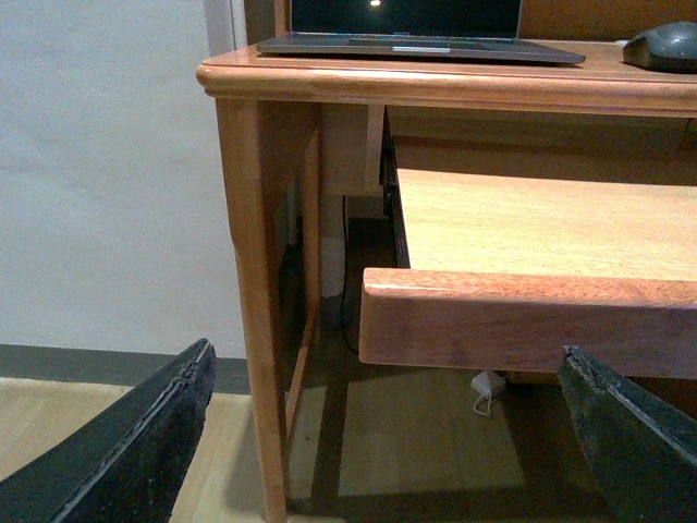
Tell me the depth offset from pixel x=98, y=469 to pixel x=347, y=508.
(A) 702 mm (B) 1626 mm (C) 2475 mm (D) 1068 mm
A
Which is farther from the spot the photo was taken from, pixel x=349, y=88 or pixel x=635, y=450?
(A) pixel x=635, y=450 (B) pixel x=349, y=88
B
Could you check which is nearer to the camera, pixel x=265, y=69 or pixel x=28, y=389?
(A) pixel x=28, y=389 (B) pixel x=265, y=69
B
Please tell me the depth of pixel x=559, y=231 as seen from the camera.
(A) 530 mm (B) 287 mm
B
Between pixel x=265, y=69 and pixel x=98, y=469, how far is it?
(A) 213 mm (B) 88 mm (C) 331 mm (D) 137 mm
C
